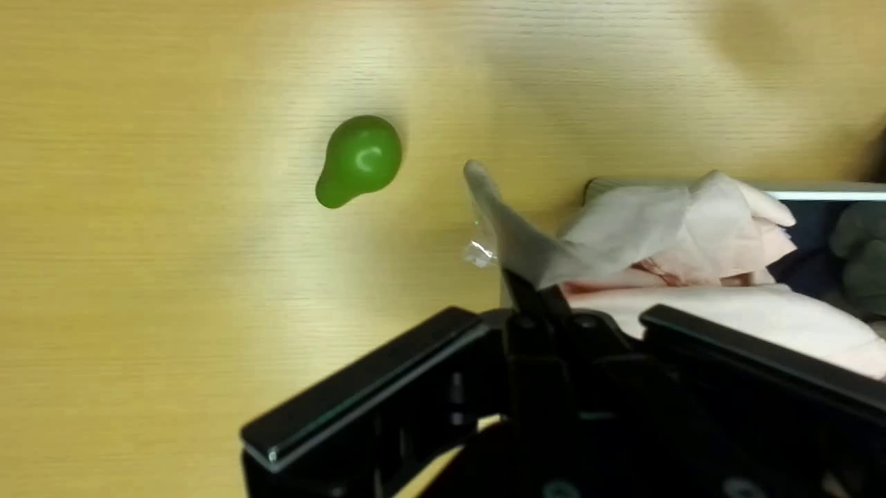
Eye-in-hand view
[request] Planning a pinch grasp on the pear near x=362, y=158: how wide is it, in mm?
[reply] 62 mm wide.
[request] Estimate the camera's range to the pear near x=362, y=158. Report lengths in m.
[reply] The pear near x=362, y=158 sits about 0.420 m away.
